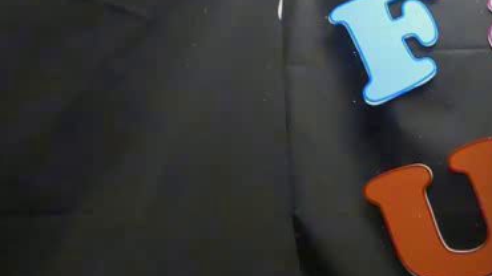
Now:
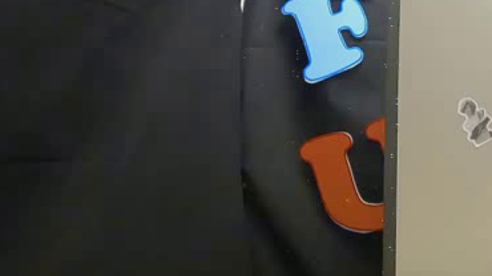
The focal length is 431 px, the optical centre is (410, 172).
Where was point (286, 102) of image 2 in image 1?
[343, 131]
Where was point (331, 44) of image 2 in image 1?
[395, 56]
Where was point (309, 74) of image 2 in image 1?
[370, 94]
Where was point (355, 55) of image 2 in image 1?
[426, 67]
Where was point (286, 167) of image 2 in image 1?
[348, 211]
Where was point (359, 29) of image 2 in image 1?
[428, 37]
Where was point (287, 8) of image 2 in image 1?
[336, 16]
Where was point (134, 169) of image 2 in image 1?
[154, 222]
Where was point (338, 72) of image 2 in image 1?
[407, 89]
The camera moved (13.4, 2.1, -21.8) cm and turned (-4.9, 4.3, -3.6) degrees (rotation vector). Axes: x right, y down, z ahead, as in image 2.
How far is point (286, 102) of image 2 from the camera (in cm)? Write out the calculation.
In image 1: (343, 131)
Lens distortion: too large to triangulate
Depth by eye ≈ 114.0 cm
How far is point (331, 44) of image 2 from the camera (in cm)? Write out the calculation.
In image 1: (395, 56)
Lens distortion: too large to triangulate
Depth by eye ≈ 111.6 cm
